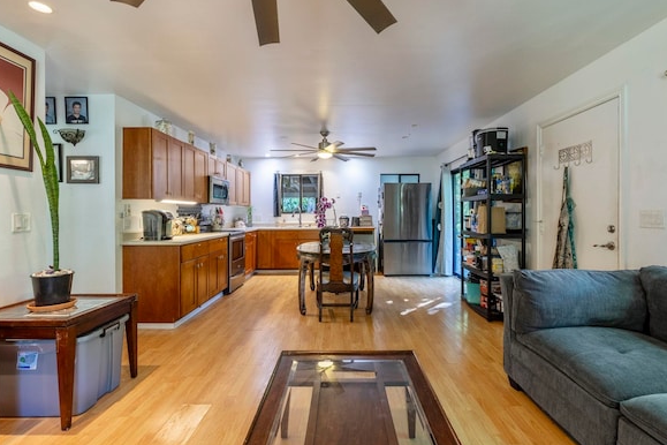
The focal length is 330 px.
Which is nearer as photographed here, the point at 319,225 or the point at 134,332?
the point at 134,332

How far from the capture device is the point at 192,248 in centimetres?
365

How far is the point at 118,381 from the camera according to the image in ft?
7.34

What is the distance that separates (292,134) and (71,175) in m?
2.72

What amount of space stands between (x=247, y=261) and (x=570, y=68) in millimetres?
5174

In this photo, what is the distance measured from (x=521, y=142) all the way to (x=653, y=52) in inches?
61.7

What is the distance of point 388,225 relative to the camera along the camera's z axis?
6244 millimetres

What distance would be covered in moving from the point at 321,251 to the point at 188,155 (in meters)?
2.21

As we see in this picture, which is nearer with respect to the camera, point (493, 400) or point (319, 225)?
point (493, 400)

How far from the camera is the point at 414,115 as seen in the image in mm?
4021

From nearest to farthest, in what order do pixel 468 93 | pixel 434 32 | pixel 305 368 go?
pixel 305 368 → pixel 434 32 → pixel 468 93

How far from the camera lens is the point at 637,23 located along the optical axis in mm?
2112

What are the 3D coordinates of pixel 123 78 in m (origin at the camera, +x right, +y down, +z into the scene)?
(-1.87, -1.28, 2.95)

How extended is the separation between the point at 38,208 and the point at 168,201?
1.57 meters

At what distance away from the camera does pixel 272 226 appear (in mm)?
7092

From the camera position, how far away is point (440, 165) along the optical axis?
6.57 metres

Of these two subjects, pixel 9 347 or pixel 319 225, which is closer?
pixel 9 347

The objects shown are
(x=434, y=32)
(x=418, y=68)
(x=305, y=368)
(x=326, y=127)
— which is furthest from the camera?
(x=326, y=127)

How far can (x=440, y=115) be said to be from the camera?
4.02 metres

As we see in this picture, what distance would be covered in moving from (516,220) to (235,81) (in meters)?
3.32

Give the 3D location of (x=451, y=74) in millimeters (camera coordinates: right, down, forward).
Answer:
(1024, -1288, 2841)

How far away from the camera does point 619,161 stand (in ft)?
8.06

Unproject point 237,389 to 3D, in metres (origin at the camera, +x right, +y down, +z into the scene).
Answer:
(-0.64, 1.12, 2.20)
